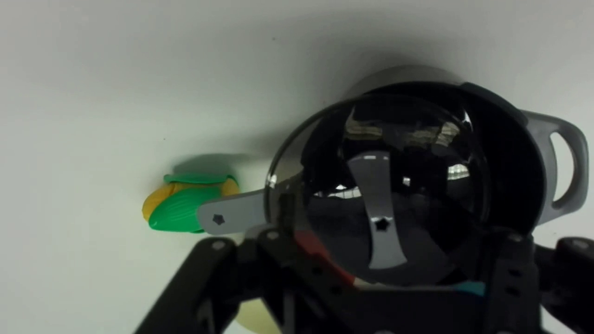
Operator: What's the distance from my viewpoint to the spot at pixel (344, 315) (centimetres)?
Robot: ~7.6 cm
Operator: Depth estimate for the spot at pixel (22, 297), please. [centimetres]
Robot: ~34.7 cm
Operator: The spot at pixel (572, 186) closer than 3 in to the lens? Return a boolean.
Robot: false
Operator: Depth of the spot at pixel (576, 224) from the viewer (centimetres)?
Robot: ~25.6 cm
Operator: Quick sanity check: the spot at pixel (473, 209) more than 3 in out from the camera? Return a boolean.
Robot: true
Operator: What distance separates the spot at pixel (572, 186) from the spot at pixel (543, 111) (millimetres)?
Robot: ~92 mm
